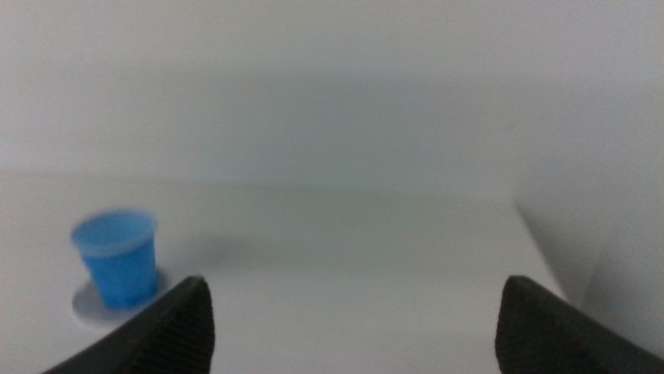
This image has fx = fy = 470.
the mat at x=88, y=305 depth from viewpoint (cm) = 44.1
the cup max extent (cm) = 9.2
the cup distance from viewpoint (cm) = 40.1
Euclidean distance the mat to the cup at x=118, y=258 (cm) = 7.9
